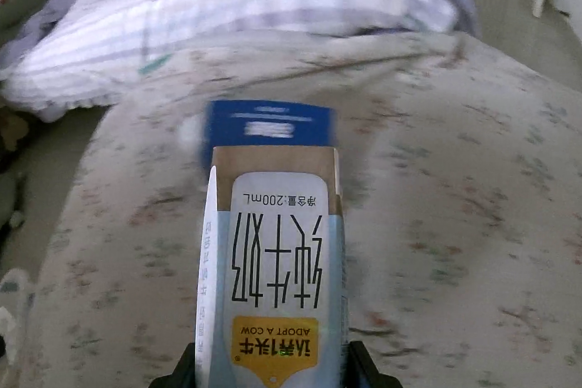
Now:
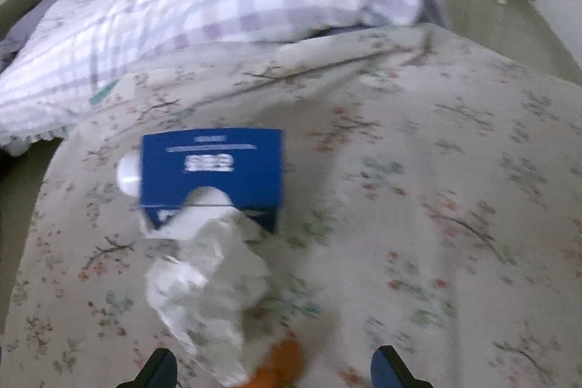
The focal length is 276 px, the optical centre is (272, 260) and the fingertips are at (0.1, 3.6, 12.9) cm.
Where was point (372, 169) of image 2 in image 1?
[403, 151]
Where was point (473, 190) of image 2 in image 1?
[488, 178]
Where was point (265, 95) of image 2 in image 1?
[314, 80]
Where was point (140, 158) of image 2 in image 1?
[201, 121]
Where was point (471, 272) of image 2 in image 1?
[482, 245]
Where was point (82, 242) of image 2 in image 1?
[133, 194]
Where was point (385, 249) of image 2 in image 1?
[411, 217]
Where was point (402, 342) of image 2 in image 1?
[420, 293]
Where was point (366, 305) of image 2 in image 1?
[392, 261]
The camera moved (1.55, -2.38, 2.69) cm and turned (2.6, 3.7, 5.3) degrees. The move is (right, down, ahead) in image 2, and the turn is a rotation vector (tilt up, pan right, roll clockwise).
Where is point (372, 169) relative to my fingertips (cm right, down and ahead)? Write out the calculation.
Same point in image 1: (403, 151)
Lens distortion: too large to triangulate
Depth ≈ 17.3 cm
Right of the camera ≈ 6.8 cm
Down from the camera ≈ -6.2 cm
Offset = (right, down, depth) − fingertips = (6.8, -6.2, 17.3) − (0.1, 3.6, 12.9) = (6.7, -9.8, 4.4) cm
Between the fingers? no
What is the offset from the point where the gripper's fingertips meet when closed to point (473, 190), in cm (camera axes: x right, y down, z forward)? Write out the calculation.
Same point in image 1: (488, 178)
Lens distortion: too large to triangulate
Depth ≈ 15.1 cm
Right of the camera ≈ 14.0 cm
Down from the camera ≈ -4.9 cm
Offset = (right, down, depth) − fingertips = (14.0, -4.9, 15.1) − (0.1, 3.6, 12.9) = (13.9, -8.5, 2.2) cm
Between the fingers? no
